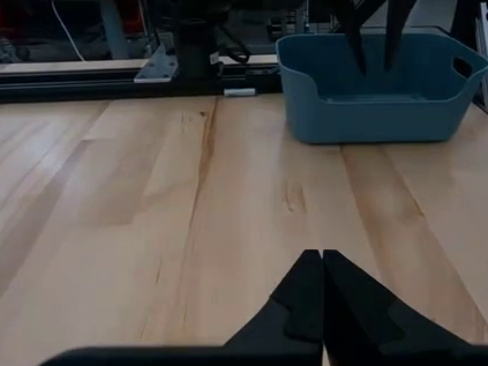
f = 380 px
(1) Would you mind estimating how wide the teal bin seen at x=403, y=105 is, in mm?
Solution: around 186 millimeters
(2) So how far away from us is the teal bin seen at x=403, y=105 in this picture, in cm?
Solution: around 36.2 centimeters
